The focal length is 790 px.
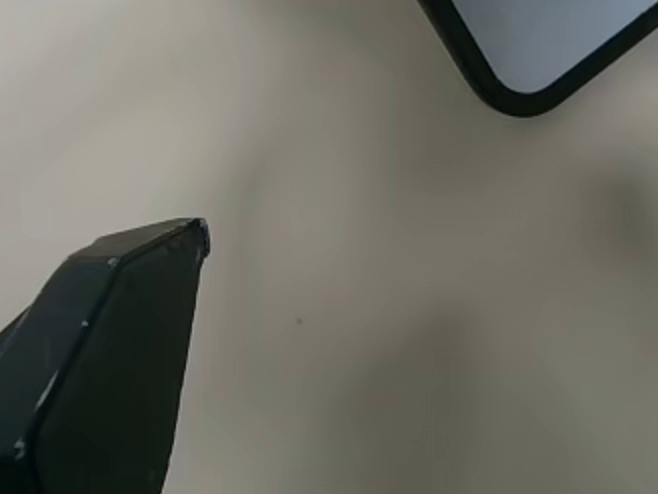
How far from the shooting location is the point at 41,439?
0.208 feet

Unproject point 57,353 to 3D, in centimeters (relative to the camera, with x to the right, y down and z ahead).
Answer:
(-2.2, 0.9, 6.9)

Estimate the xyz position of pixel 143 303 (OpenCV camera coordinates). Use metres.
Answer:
(-0.019, 0.006, 0.082)

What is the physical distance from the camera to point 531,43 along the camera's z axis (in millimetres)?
150

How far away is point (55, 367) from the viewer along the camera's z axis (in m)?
0.07

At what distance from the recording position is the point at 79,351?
2.72 inches

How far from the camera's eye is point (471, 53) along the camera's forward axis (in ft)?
0.49

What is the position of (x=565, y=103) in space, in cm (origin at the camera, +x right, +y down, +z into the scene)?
(5.0, -3.0, 16.2)

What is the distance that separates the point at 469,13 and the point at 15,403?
0.366 feet

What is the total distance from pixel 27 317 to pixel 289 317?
0.264 ft

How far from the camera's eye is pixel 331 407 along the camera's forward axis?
14.4 cm

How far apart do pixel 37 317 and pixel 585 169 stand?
11.8 centimetres

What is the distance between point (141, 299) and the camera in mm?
82

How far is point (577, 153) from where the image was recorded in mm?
159

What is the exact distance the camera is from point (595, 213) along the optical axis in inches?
6.07
